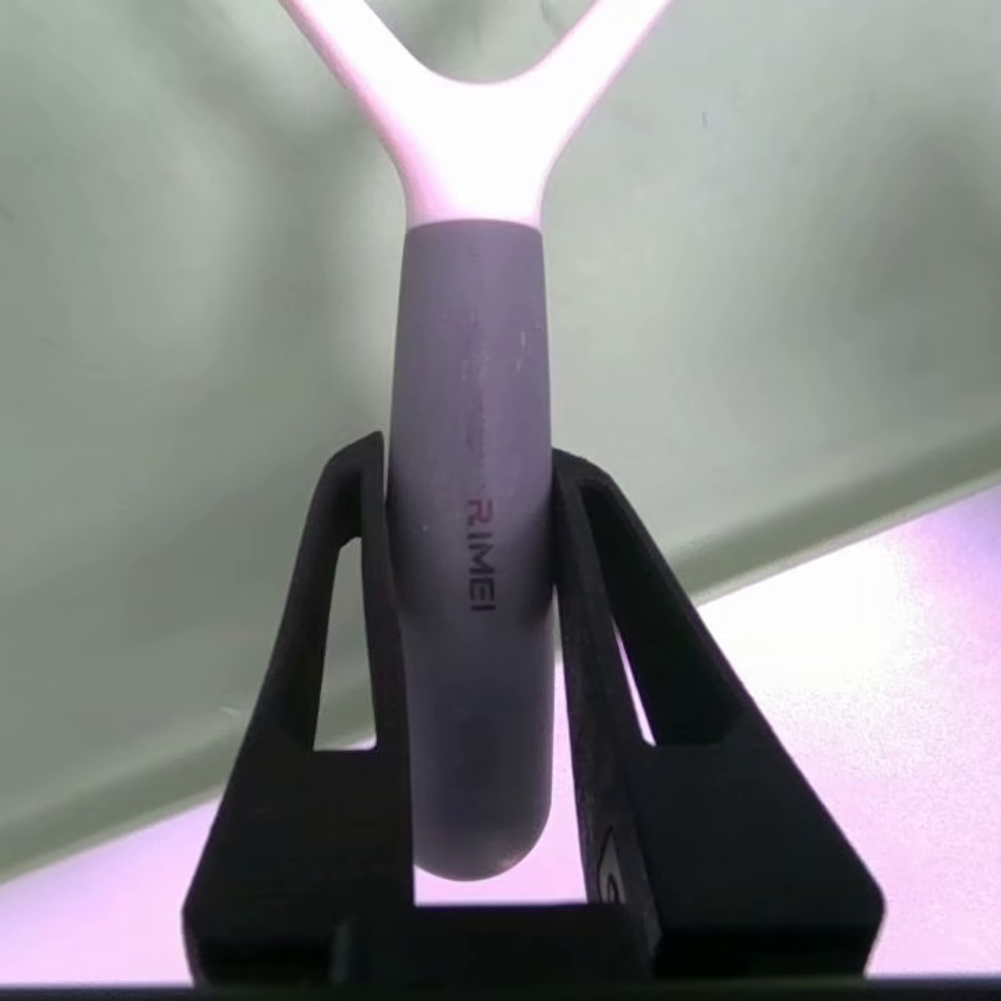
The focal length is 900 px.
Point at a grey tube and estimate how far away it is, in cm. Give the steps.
Pixel: (473, 373)
Edge pixels: (466, 221), (475, 879)
Span in pixels = sqrt((475 - 466)^2 + (879 - 221)^2) = 658 px
Real span ≈ 9.1 cm
Distance from the camera = focal length * real span / span in pixels = 900 * 9.1 / 658 = 12.4 cm
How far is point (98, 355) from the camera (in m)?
0.178
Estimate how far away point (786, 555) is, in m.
0.184
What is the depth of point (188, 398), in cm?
18.0
